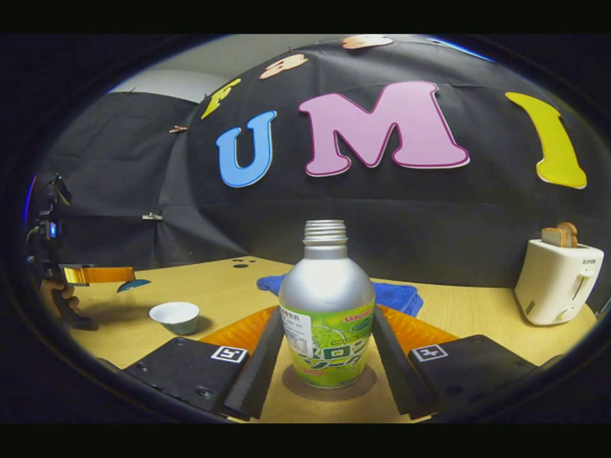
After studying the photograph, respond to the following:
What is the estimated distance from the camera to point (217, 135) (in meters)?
0.647

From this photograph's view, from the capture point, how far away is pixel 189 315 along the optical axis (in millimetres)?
261

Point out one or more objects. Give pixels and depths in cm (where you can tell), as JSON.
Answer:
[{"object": "round coaster", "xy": [329, 388], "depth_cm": 12.1}, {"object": "water bottle", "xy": [326, 305]}, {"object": "table", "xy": [472, 318], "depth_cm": 23.4}, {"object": "toaster", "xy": [558, 280]}, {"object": "open white teacup", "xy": [175, 315], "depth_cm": 25.1}]

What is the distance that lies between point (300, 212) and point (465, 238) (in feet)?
1.391

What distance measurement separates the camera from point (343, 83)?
37.2cm

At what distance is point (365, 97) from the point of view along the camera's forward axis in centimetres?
36.0

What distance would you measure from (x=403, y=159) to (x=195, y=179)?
819mm

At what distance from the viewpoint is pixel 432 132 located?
0.313m

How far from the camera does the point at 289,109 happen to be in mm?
475

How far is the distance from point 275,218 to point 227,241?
10.79 inches

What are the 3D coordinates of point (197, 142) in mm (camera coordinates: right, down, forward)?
(-480, -423, 724)

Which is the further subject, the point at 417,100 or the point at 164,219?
the point at 164,219

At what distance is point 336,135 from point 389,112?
0.140 meters

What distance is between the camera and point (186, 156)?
0.788m

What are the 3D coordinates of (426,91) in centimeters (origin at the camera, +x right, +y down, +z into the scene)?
(24.5, -34.1, 28.2)

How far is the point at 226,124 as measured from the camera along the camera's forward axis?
24.17 inches

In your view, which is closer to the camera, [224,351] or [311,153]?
[224,351]
